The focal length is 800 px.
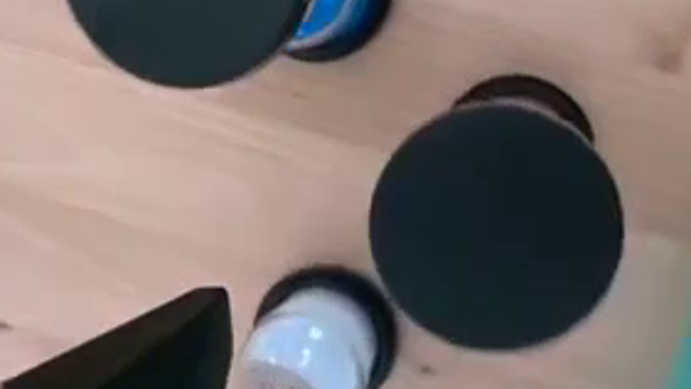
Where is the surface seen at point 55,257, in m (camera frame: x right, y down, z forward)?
(-0.095, 0.021, 0.278)

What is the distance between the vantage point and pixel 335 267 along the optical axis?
256mm

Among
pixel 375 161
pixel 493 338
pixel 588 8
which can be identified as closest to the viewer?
pixel 493 338

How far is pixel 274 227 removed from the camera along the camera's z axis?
258 millimetres

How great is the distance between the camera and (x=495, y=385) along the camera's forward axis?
0.253m

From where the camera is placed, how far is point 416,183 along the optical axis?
14.4 centimetres

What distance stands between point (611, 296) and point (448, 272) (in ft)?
0.375

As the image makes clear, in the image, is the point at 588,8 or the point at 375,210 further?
the point at 588,8

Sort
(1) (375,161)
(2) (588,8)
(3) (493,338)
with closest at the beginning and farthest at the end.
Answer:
(3) (493,338) → (2) (588,8) → (1) (375,161)

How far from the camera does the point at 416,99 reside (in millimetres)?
240

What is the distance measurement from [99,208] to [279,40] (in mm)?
147

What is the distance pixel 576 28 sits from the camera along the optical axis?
0.225 metres

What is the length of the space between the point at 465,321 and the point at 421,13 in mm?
117

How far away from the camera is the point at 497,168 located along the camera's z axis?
14.0 cm

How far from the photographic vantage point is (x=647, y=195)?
0.754 feet

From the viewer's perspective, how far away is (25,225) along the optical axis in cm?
27.8

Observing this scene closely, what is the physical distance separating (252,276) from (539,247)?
0.460 feet

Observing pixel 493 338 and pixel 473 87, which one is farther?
pixel 473 87

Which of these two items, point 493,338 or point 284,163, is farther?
point 284,163

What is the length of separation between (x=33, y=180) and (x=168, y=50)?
0.475 ft

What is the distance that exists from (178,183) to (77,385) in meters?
0.187

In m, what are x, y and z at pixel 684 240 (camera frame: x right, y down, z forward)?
(0.103, 0.014, 0.230)

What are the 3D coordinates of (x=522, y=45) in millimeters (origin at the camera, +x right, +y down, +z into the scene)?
(52, -44, 229)
